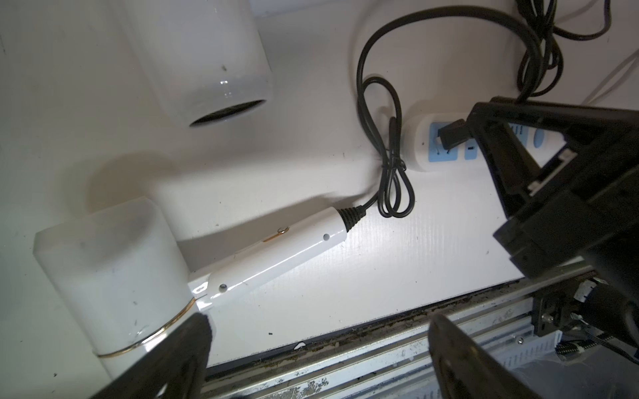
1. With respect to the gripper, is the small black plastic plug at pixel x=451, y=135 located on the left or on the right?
My answer: right.
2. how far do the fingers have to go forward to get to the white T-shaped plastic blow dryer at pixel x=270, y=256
7.9 centimetres more.
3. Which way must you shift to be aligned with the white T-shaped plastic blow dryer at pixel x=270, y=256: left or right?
I'm going with left.
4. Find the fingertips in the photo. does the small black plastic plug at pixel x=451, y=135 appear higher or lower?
The small black plastic plug at pixel x=451, y=135 is higher in the photo.
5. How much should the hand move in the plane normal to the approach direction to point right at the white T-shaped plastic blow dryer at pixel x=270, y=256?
The gripper should go 3.8 centimetres left and 3.2 centimetres down.
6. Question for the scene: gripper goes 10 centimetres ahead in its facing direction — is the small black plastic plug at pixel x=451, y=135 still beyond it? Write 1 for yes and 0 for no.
1
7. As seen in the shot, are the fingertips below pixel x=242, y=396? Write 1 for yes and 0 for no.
0.
